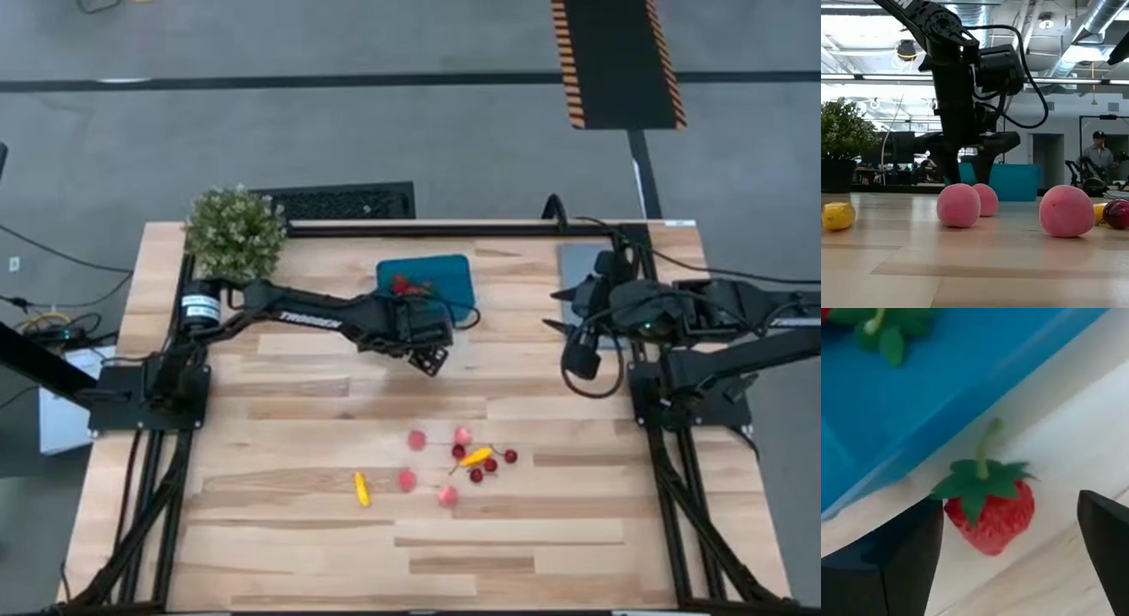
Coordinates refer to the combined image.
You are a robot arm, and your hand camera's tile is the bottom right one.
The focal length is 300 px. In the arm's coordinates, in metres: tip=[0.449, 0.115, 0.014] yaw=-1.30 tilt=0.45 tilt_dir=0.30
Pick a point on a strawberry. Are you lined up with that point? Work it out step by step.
Strawberry: at (988, 503)
Where the gripper would land: (1009, 505)
Offset right in the image ≈ -0.008 m
Offset up in the image ≈ 0.000 m
Image right, in the arm's axes = (cos(yaw), sin(yaw)) = (cos(-1.30), sin(-1.30)) = (0.267, -0.964)
Image up, in the arm's axes = (-sin(yaw), cos(yaw)) = (0.964, 0.267)
Move = offset right * image right + offset up * image up = -0.008 * (0.267, -0.964) + 0.000 * (0.964, 0.267) = (-0.002, 0.008) m
Goal = tip + move = (0.449, 0.115) + (-0.002, 0.008) = (0.447, 0.123) m
Length of the move = sqrt((-0.002)^2 + 0.008^2) = 0.008 m
Lined up (within 0.02 m)? 0.008 < 0.02, so yes
